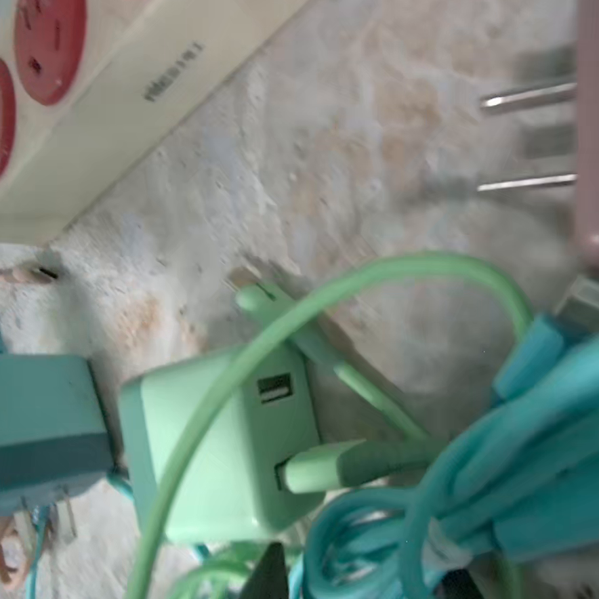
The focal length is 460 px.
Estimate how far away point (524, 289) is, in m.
0.089
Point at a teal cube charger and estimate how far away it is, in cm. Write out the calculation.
Location: (24, 436)
Edges: (2, 354), (37, 506)
Size in pixels = sqrt((37 - 2)**2 + (506 - 354)**2) = 156 px
True size ~ 4.8 cm
Depth = focal length * true size / size in pixels = 460 * 4.8 / 156 = 14.2 cm
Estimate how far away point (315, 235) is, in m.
0.116
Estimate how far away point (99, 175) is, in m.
0.155
